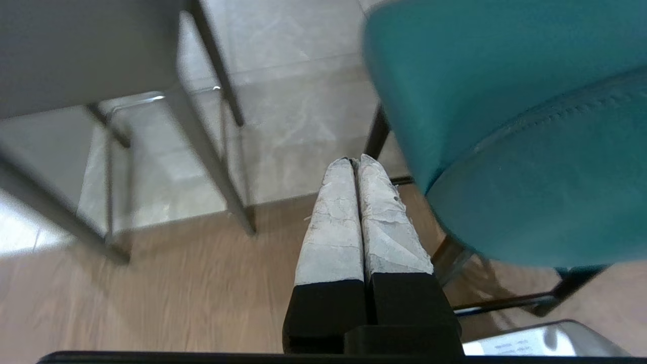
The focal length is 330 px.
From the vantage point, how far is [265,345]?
79.0 cm

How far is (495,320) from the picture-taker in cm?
80.5

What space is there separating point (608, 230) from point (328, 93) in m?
1.100

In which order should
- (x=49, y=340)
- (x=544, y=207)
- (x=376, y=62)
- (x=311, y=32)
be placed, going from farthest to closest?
(x=311, y=32)
(x=49, y=340)
(x=376, y=62)
(x=544, y=207)

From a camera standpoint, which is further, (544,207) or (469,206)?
(469,206)

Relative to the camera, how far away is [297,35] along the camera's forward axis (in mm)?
1422

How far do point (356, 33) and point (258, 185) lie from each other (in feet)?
2.754

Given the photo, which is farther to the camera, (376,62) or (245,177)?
(245,177)

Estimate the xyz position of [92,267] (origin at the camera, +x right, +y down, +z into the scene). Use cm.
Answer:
(-62.9, 21.9, 88.1)

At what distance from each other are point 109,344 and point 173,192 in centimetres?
42.8

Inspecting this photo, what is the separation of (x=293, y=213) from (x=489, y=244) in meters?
0.713

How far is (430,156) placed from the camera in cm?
32.6

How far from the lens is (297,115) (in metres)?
1.173

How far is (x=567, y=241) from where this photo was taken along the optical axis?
237 millimetres

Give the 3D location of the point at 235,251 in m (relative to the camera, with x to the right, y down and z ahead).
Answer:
(-0.246, 0.178, 0.910)

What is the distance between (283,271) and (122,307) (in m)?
0.418

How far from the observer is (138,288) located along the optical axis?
2.801ft

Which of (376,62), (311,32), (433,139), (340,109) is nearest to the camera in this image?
(433,139)

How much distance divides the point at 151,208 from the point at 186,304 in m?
0.322

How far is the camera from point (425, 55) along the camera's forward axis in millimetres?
386

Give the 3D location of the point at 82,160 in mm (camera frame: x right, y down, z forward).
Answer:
(-776, -86, 1039)

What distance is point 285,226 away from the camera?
3.109 ft

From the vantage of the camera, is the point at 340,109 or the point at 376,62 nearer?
the point at 376,62
